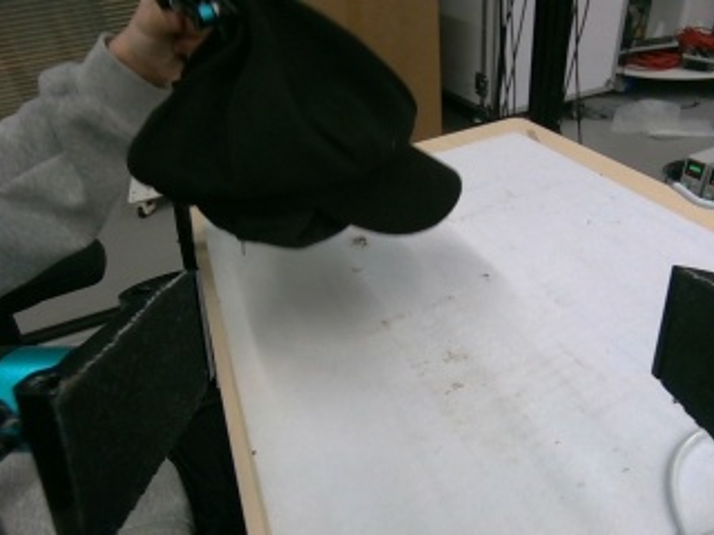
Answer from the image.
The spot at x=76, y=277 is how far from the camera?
553 mm.
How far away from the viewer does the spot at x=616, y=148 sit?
2302 mm.
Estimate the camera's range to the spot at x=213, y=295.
524 mm.
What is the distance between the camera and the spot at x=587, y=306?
429 mm.
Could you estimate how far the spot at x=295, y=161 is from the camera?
327 mm.
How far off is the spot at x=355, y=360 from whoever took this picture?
417 mm.
